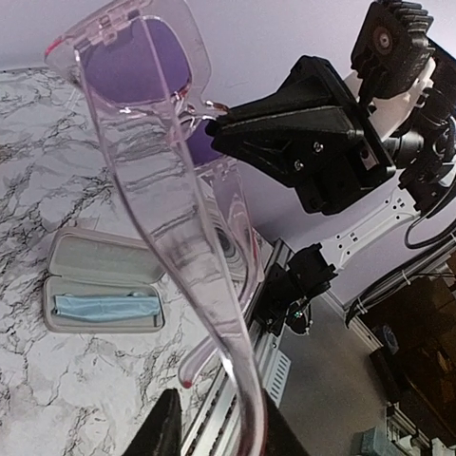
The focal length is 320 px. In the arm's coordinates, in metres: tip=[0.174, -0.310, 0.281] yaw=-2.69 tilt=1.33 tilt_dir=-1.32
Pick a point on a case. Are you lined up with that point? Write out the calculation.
Case: at (90, 263)
Where the gripper would land if lowered vertically: (45, 450)
Gap right in the picture: about -0.011 m, after correcting for the viewing angle (in raw pixels, the point is right of the landing spot)
Gap up in the picture: about 0.219 m
Picture right, in the arm's axes = (cos(yaw), sin(yaw)) = (cos(-2.69), sin(-2.69)) = (-0.900, -0.436)
Picture up, in the arm's axes = (-sin(yaw), cos(yaw)) = (0.436, -0.900)
Move = gap right * picture right + gap up * picture up = -0.011 * (-0.900, -0.436) + 0.219 * (0.436, -0.900) = (0.105, -0.192) m
Goal = tip + move = (0.174, -0.310) + (0.105, -0.192) = (0.279, -0.502) m
Length of the move = sqrt(0.105^2 + (-0.192)^2) = 0.219 m
Lined up (within 0.02 m)? 0.219 >= 0.02, so no
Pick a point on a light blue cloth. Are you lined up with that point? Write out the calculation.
Light blue cloth: at (90, 309)
Where the gripper would land if lowered vertically: (45, 450)
Gap right in the picture: about 0.012 m
Gap up in the picture: about 0.178 m
Picture right, in the arm's axes = (cos(yaw), sin(yaw)) = (cos(-2.69), sin(-2.69)) = (-0.900, -0.436)
Picture up, in the arm's axes = (-sin(yaw), cos(yaw)) = (0.436, -0.900)
Move = gap right * picture right + gap up * picture up = 0.012 * (-0.900, -0.436) + 0.178 * (0.436, -0.900) = (0.067, -0.165) m
Goal = tip + move = (0.174, -0.310) + (0.067, -0.165) = (0.241, -0.475) m
Length of the move = sqrt(0.067^2 + (-0.165)^2) = 0.178 m
Lined up (within 0.02 m)? 0.178 >= 0.02, so no
